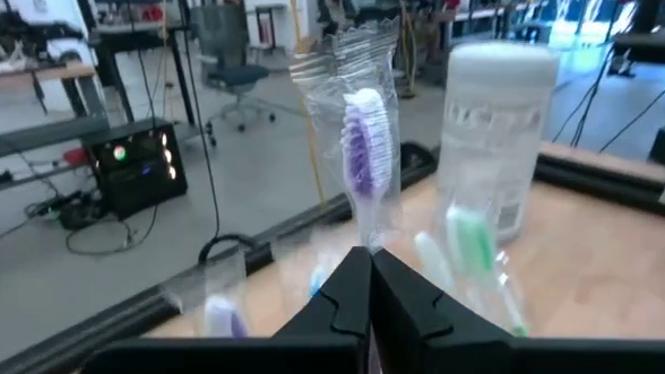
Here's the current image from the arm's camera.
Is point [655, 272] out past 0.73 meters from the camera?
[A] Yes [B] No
[B]
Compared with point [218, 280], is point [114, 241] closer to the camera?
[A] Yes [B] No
[B]
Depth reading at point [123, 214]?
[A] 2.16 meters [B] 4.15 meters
[A]
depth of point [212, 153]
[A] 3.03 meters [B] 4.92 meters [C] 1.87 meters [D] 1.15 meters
[A]
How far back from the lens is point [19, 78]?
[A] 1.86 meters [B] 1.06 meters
[A]
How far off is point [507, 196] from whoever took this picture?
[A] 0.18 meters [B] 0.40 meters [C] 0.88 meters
[B]
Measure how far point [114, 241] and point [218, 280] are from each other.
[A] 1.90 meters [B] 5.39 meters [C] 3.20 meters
[A]
